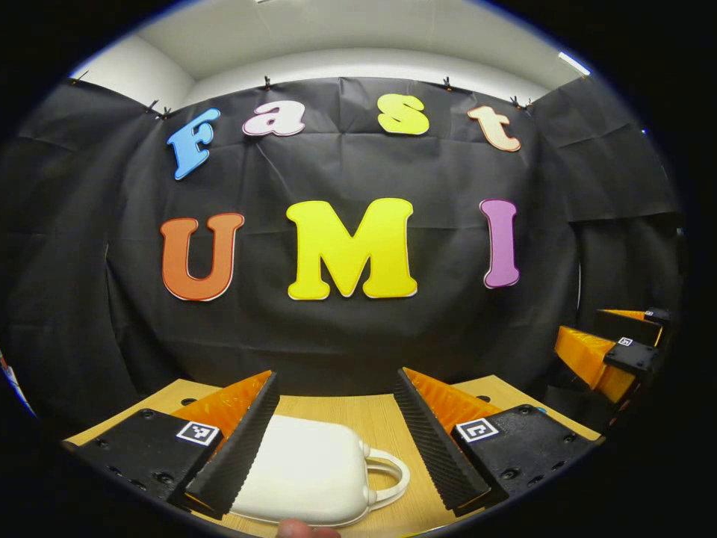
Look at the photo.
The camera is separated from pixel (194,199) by 55.5 cm.
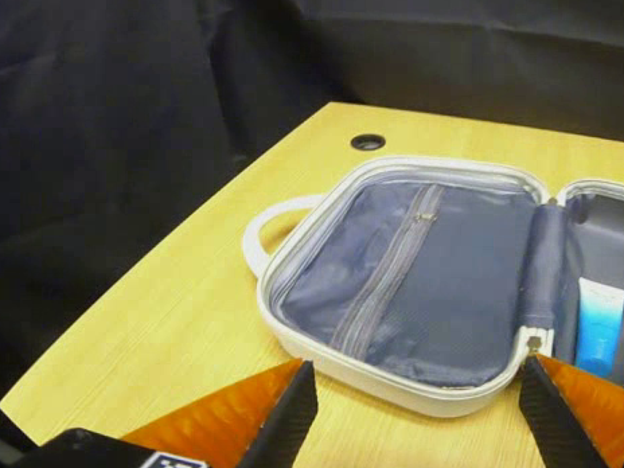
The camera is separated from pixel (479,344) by 26.2 cm.
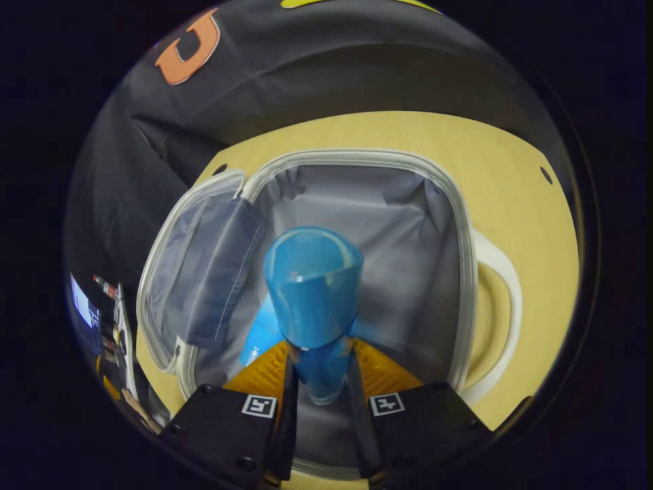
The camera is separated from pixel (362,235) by 25.6 cm.
